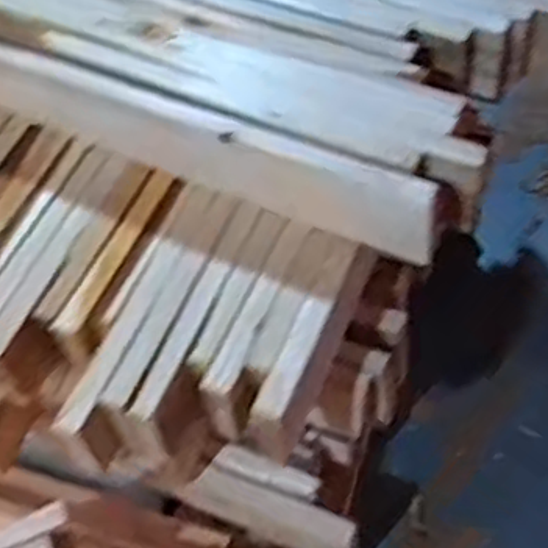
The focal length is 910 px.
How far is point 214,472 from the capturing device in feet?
2.50

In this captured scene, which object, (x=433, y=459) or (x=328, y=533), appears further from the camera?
(x=433, y=459)

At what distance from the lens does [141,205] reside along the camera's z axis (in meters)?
0.66

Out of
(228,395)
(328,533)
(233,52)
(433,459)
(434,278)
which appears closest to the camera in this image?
(228,395)

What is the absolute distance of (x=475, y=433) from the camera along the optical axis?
0.86 m

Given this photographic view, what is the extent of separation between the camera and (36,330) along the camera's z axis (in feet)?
2.05

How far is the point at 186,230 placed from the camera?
649 mm

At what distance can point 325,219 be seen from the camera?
62.4 centimetres

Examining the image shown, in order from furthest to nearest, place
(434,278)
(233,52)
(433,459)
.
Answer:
(434,278)
(433,459)
(233,52)

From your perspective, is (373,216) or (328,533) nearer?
(373,216)

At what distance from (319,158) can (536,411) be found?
415mm

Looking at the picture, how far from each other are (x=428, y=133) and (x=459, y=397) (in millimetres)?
370

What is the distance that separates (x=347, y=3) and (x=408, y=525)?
1.475ft

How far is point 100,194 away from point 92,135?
0.05m

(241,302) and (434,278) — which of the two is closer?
(241,302)

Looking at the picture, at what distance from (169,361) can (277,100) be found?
0.19 m

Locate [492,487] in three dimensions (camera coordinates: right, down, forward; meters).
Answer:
(0.198, 0.193, 0.833)

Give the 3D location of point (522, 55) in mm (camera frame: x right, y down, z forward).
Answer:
(190, -167, 685)

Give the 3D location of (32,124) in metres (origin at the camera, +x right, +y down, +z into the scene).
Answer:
(-0.189, -0.118, 0.713)

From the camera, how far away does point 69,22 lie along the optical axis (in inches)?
26.90

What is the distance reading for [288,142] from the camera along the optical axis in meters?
0.60

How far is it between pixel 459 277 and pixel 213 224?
1.255ft

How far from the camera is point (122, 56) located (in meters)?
0.65
